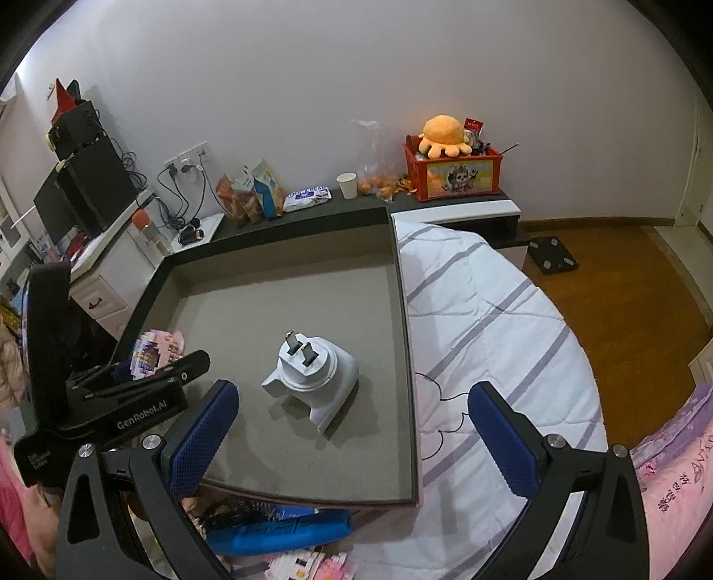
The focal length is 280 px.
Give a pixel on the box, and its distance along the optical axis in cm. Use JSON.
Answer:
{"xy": [285, 321], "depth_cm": 25.3}

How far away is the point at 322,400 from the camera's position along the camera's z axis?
164 mm

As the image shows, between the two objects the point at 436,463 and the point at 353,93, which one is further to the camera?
the point at 353,93

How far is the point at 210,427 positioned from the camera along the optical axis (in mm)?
82

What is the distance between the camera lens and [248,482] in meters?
0.162

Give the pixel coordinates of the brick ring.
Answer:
(156,350)

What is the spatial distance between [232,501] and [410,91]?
1168mm

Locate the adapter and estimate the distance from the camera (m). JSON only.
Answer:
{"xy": [314, 377], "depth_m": 0.156}

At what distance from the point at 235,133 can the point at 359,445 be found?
114.9 cm

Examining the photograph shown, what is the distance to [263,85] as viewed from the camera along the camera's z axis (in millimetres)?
734

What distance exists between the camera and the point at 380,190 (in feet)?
3.178

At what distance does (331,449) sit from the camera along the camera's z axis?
0.561 ft

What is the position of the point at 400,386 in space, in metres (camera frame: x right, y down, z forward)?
(0.036, 0.058, 0.190)

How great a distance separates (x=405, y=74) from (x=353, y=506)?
1.139 m

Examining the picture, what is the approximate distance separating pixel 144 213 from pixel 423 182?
107.3 cm

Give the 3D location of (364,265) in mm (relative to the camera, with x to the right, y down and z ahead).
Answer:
(14, -40, 278)

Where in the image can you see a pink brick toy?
(312, 565)

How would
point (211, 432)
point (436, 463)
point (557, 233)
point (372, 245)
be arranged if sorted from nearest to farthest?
1. point (211, 432)
2. point (436, 463)
3. point (372, 245)
4. point (557, 233)

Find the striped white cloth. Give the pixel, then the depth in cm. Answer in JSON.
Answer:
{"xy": [486, 321], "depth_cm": 20.8}

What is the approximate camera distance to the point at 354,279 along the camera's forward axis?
26.9 cm

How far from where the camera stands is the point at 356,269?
278 mm

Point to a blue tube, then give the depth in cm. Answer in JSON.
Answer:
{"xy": [276, 531], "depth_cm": 11.5}

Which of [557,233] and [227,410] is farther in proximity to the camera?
[557,233]
